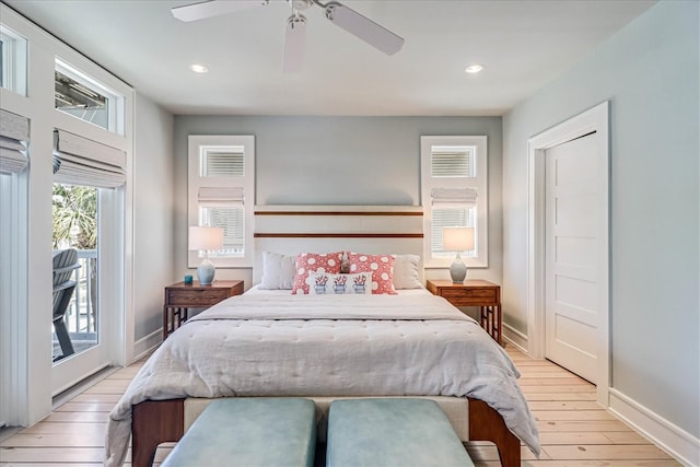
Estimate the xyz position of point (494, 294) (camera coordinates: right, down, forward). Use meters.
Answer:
(1.51, 0.64, 3.76)

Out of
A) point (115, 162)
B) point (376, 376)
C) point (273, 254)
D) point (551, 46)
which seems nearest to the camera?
point (376, 376)

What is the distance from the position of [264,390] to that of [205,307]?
2.06 m

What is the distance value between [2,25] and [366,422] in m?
3.07

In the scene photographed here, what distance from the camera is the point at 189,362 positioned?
1987 mm

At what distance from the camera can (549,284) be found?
11.5 ft

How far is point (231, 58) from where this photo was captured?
2.84 metres

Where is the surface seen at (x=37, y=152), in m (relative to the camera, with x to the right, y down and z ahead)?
(-2.09, -0.54, 2.42)

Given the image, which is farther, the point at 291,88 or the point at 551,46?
the point at 291,88

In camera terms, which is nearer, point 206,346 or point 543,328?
point 206,346

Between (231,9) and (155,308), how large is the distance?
3.23m

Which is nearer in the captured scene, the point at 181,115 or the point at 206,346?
the point at 206,346

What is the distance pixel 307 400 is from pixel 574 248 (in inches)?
105

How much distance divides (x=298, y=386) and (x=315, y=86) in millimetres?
2616

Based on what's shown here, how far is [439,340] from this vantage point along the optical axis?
2.04 meters

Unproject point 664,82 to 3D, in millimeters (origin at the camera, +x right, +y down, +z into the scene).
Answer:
(1842, -884, 2115)

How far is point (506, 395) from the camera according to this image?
1.86 m

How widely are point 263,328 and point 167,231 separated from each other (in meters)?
2.54

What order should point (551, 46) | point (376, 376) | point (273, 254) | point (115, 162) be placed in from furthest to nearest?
1. point (273, 254)
2. point (115, 162)
3. point (551, 46)
4. point (376, 376)

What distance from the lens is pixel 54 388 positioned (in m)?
2.66

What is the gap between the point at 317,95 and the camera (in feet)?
11.8

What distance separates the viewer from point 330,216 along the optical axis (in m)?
4.16

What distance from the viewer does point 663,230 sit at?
2115mm
